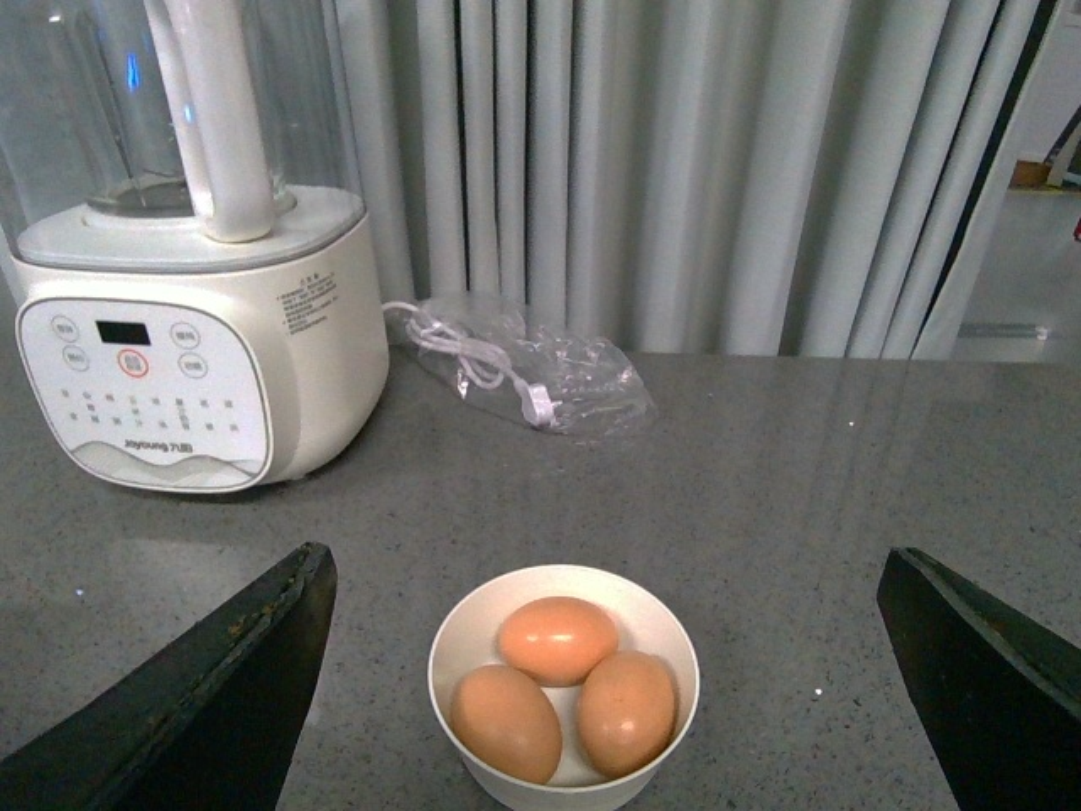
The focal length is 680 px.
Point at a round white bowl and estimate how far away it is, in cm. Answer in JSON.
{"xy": [463, 646], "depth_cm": 31.8}
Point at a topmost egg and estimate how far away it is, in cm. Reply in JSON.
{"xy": [558, 637], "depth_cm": 31.4}
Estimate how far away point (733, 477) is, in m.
0.494
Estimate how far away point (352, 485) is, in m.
0.476
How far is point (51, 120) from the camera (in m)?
0.405
